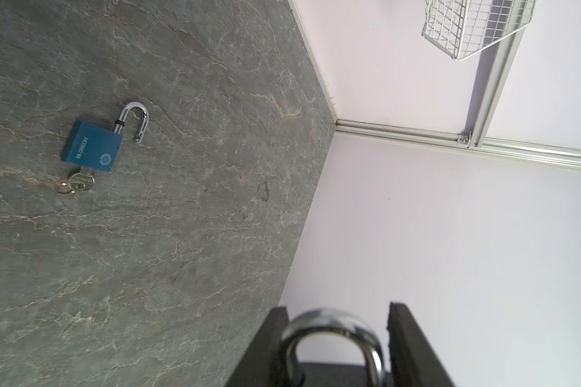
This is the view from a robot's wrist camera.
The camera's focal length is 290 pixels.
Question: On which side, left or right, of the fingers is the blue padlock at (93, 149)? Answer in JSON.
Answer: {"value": "left"}

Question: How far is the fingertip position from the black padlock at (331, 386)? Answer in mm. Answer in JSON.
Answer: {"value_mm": 19}

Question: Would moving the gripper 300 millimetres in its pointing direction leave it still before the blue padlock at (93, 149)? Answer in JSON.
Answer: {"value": false}

